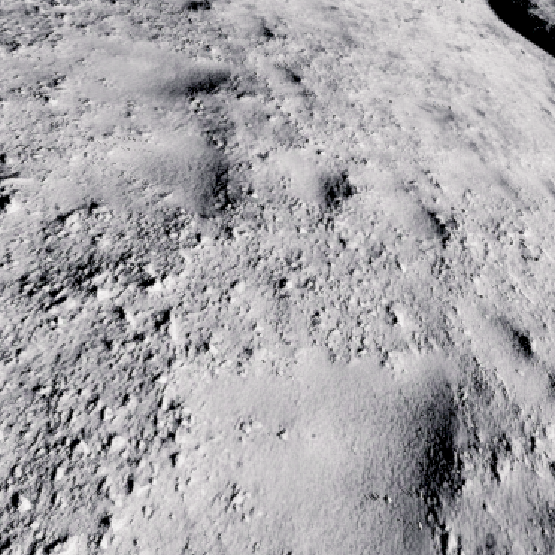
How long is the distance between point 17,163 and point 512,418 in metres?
3.79

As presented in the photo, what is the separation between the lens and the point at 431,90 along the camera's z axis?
7.89 metres

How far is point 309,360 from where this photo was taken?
307cm

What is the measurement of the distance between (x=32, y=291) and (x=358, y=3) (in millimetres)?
11081

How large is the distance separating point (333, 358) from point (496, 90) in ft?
31.3

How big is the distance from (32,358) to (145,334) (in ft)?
1.78

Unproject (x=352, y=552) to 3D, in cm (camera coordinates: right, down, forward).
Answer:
(37, 125, 244)

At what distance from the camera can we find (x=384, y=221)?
4312 mm

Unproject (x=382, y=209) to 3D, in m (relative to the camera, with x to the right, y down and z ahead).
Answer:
(1.02, -0.66, 4.44)

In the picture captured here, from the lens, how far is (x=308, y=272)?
141 inches

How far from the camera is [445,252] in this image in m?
4.26

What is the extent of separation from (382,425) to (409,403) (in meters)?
0.27

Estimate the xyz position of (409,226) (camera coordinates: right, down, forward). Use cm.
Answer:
(126, -50, 438)

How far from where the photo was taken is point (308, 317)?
10.8 ft

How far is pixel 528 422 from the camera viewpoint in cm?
323

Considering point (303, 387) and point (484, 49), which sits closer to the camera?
point (303, 387)

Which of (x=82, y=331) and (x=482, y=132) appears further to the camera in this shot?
(x=482, y=132)

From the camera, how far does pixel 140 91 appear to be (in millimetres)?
4534

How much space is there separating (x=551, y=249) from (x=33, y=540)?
5139 mm

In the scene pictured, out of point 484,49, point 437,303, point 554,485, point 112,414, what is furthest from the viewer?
point 484,49

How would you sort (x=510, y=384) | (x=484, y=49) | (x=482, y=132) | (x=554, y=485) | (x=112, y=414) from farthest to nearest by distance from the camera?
1. (x=484, y=49)
2. (x=482, y=132)
3. (x=510, y=384)
4. (x=554, y=485)
5. (x=112, y=414)

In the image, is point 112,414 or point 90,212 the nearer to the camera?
point 112,414

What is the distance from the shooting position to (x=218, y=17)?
649 cm
